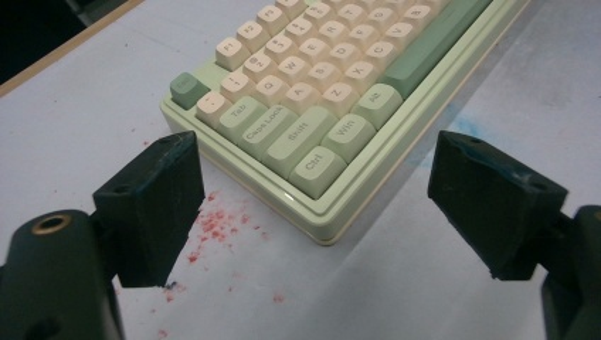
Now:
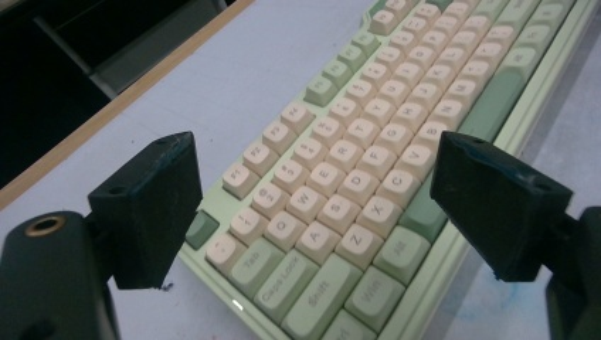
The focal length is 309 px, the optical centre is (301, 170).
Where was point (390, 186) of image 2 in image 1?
[372, 53]
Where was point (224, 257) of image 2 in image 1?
[213, 108]
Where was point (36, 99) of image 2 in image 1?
[19, 34]
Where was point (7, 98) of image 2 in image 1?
out of view
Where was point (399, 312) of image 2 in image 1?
[368, 146]
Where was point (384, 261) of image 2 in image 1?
[360, 107]
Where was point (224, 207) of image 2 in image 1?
[215, 77]
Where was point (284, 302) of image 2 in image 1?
[266, 138]
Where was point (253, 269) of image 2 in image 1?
[239, 117]
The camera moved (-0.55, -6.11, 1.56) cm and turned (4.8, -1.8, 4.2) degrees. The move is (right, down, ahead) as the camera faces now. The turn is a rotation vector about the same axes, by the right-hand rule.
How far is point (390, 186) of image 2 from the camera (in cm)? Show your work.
Same point in image 1: (372, 53)
Lens distortion: small
Without the rotation = (372, 53) rotated by (-4.8, 1.8, -4.2) degrees = (372, 76)
Disparity in y = 76 − 186 = -110 px
Pixels from centre = 76 − 170 = -94 px
Depth = (focal length × move down − pixels from centre × move ahead) / disparity = (309 × (-6.11) − (-94) × 1.56) / (-110) = (-1887.99 − (-146.64)) / (-110) = -1741.35 / (-110) = 15.8 cm
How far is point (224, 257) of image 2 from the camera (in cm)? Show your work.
Same point in image 1: (213, 108)
Lens distortion: small
Without the rotation = (213, 108) rotated by (-4.8, 1.8, -4.2) degrees = (221, 141)
Disparity in y = 141 − 257 = -116 px
Pixels from centre = 141 − 170 = -29 px
Depth = (focal length × move down − pixels from centre × move ahead) / disparity = (309 × (-6.11) − (-29) × 1.56) / (-116) = (-1887.99 − (-45.24)) / (-116) = -1842.75 / (-116) = 15.9 cm
